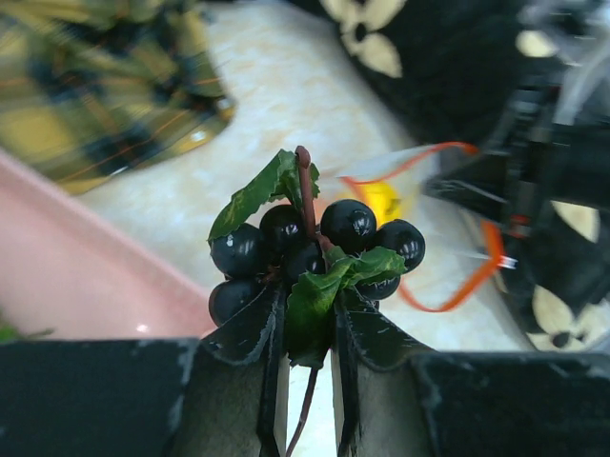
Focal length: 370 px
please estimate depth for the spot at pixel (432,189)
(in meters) 0.328 meters
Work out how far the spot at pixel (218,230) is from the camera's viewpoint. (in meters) 0.138 meters
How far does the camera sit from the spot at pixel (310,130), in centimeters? 54.5 centimeters
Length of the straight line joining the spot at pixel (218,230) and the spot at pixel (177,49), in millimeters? 414 millimeters
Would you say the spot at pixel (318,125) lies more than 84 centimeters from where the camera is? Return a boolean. False
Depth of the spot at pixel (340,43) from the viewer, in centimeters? 63.7 centimeters
